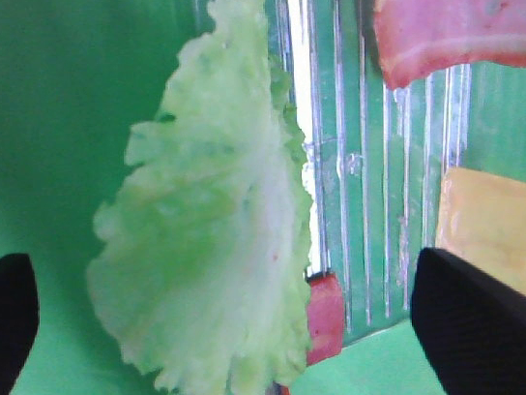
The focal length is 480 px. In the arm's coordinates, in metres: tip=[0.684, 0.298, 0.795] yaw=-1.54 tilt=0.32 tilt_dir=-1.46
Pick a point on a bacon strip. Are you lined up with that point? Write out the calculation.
Bacon strip: pixel (449, 10)
Going straight down, the gripper lands at: (220, 279)
Gap right in the image ≈ 0.113 m
Gap up in the image ≈ 0.065 m
Image right, in the arm's axes = (cos(yaw), sin(yaw)) = (cos(-1.54), sin(-1.54)) = (0.031, -1.000)
Image up, in the arm's axes = (-sin(yaw), cos(yaw)) = (1.000, 0.031)
Move = gap right × image right + gap up × image up = 0.113 × (0.031, -1.000) + 0.065 × (1.000, 0.031) = (0.069, -0.111) m
Goal = tip + move = (0.684, 0.298) + (0.069, -0.111) = (0.753, 0.187) m
Distance to move = √(0.069² + (-0.111)²) = 0.131 m
Lined up (within 0.02 m)? 0.131 ≥ 0.02, so no
